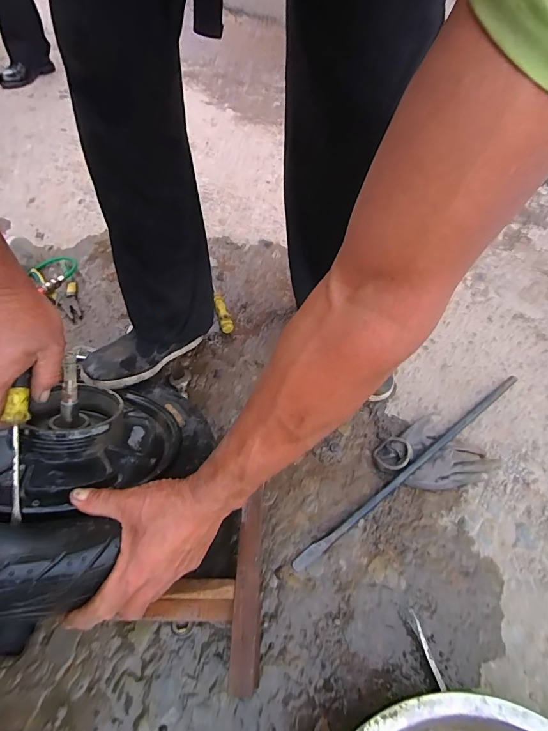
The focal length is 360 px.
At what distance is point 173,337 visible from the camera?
0.61m

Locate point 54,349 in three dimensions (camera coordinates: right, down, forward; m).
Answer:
(-0.212, -0.015, 0.344)

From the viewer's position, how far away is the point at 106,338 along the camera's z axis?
2.388 ft

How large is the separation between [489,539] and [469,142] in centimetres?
60.7

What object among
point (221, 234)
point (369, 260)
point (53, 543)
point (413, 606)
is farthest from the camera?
point (221, 234)

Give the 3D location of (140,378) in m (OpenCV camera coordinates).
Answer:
(-0.221, 0.022, 0.589)

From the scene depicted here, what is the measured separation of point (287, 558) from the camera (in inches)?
20.30

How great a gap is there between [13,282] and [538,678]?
2.516ft

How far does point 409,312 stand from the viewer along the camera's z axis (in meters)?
0.22

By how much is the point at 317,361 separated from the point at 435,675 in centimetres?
47.6

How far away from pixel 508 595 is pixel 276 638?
1.132ft

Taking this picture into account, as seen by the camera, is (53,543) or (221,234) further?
(221,234)

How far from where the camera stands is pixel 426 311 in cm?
21.7

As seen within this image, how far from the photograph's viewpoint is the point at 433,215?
0.18 metres

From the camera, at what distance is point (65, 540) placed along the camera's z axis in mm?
312

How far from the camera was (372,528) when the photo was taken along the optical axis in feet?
1.82

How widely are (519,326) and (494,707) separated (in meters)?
0.73

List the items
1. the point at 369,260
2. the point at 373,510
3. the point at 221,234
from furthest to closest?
the point at 221,234, the point at 373,510, the point at 369,260

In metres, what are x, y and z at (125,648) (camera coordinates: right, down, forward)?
(-0.187, 0.357, 0.450)

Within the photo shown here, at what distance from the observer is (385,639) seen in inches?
18.65

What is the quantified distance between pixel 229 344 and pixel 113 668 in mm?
528

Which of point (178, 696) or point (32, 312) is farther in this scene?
point (178, 696)

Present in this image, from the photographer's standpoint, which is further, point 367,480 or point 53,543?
point 367,480
